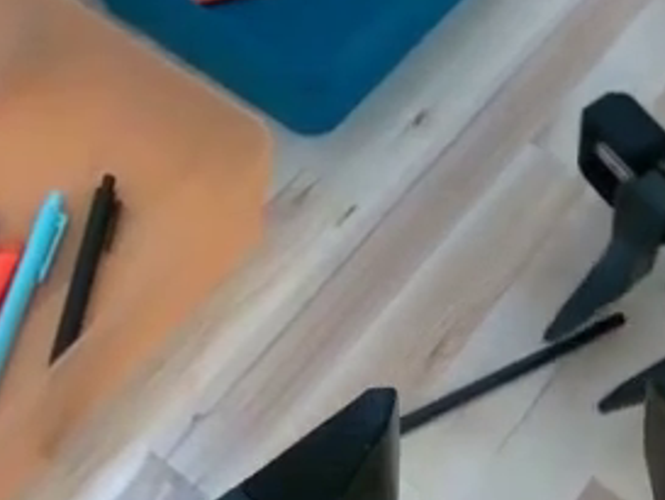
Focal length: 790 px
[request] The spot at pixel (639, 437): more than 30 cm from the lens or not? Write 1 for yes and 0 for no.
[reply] 1
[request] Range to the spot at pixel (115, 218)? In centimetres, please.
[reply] 43 cm.
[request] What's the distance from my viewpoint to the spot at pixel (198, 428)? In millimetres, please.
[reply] 379 mm.
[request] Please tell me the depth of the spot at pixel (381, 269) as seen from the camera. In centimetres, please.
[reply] 42 cm.
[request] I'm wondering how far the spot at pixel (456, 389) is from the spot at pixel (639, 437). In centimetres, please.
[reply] 9 cm.
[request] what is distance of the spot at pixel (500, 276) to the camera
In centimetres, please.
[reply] 42 cm.
